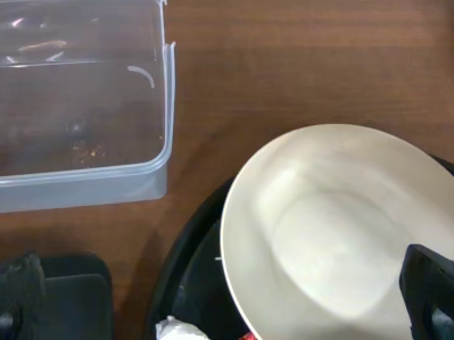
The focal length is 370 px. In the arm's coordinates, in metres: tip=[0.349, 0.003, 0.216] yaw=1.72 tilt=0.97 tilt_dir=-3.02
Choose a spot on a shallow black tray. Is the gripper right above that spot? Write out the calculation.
Shallow black tray: pixel (192, 298)
Spot straight below the gripper: (212, 320)
Offset right in the picture ~ -0.017 m
Offset up in the picture ~ 0.016 m
Picture right, in the arm's axes = (cos(yaw), sin(yaw)) = (cos(1.72), sin(1.72)) = (-0.149, 0.989)
Picture up, in the arm's axes = (-sin(yaw), cos(yaw)) = (-0.989, -0.149)
Move = offset right * picture right + offset up * picture up = -0.017 * (-0.149, 0.989) + 0.016 * (-0.989, -0.149) = (-0.013, -0.019) m
Goal = tip + move = (0.349, 0.003) + (-0.013, -0.019) = (0.336, -0.016) m
Length of the move = sqrt((-0.013)**2 + (-0.019)**2) = 0.023 m
Lined up (within 0.02 m)? 0.023 >= 0.02, so no
